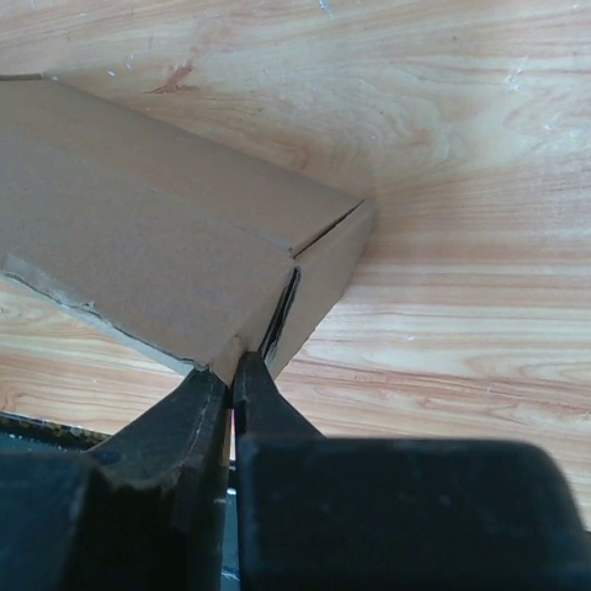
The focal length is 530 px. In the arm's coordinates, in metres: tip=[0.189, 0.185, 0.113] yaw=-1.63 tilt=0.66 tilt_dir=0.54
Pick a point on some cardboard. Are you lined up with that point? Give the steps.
Cardboard: at (175, 239)
Where the gripper would land if lowered vertically: (335, 261)
Offset right in the picture ≈ -0.019 m
Offset up in the picture ≈ 0.031 m
Picture right, in the arm's axes = (cos(yaw), sin(yaw)) = (cos(-1.63), sin(-1.63)) = (-0.059, -0.998)
Picture up, in the arm's axes = (-sin(yaw), cos(yaw)) = (0.998, -0.059)
Move = offset right × picture right + offset up × picture up = -0.019 × (-0.059, -0.998) + 0.031 × (0.998, -0.059) = (0.032, 0.017) m
Target = tip + move = (0.189, 0.185) + (0.032, 0.017) = (0.221, 0.202) m
Length of the move = √(0.032² + 0.017²) = 0.036 m
Lined up (within 0.02 m)? 0.036 ≥ 0.02, so no
